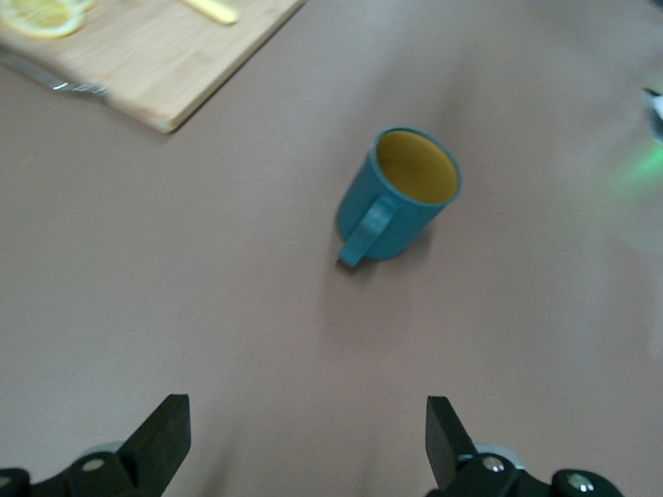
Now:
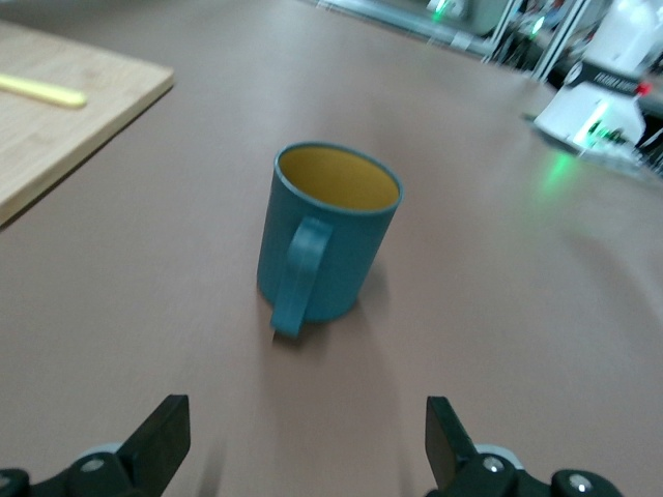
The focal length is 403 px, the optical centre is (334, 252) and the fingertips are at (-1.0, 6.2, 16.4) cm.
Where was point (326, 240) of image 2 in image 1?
[392, 216]
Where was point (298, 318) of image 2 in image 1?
[358, 257]
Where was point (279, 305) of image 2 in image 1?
[347, 244]
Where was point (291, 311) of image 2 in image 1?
[354, 251]
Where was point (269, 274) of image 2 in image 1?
[346, 218]
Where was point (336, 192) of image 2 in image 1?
[409, 177]
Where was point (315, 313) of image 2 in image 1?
[371, 254]
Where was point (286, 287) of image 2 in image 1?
[356, 237]
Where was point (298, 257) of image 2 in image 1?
[370, 223]
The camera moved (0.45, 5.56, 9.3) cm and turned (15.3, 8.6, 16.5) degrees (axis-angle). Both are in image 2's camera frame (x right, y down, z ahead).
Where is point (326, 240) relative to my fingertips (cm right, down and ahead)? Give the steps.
Match in image 1: (392, 216)
Lens distortion: small
Corrected for the turn = (392, 216) rotated by (-15.3, -8.6, -16.5) degrees = (335, 317)
Disparity in y = 317 - 240 = 77 px
Pixels from centre = 317 - 252 = 65 px
Depth = (focal length × move down - pixels from centre × move ahead) / disparity = (403 × 5.56 - 65 × 9.3) / 77 = (2240.68 - 604.5) / 77 = 1636.18 / 77 = 21.2 cm
Right of the camera = (x - centre x) × depth / focal length = (326 - 334) × 21.2 / 403 = -0.4 cm
Down from the camera = (y - centre y) × depth / focal length = (240 - 252) × 21.2 / 403 = -0.6 cm
Offset = (right, down, depth) - fingertips = (-0.4, -0.6, 21.2) - (-1.0, 6.2, 16.4) = (0.6, -6.8, 4.8) cm
Would the fingertips close on that exact spot? no
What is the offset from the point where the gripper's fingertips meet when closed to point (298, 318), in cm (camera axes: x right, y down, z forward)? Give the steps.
Match in image 1: (358, 257)
Lens distortion: small
Corrected for the turn = (358, 257) rotated by (-15.3, -8.6, -16.5) degrees = (314, 368)
Disparity in y = 368 - 318 = 50 px
Pixels from centre = 368 - 252 = 116 px
Depth = (focal length × move down - pixels from centre × move ahead) / disparity = (403 × 5.56 - 116 × 9.3) / 50 = (2240.68 - 1078.8) / 50 = 1161.88 / 50 = 23.2 cm
Right of the camera = (x - centre x) × depth / focal length = (298 - 334) × 23.2 / 403 = -2.1 cm
Down from the camera = (y - centre y) × depth / focal length = (318 - 252) × 23.2 / 403 = 3.8 cm
Offset = (right, down, depth) - fingertips = (-2.1, 3.8, 23.2) - (-1.0, 6.2, 16.4) = (-1.1, -2.4, 6.8) cm
Would the fingertips close on that exact spot? no
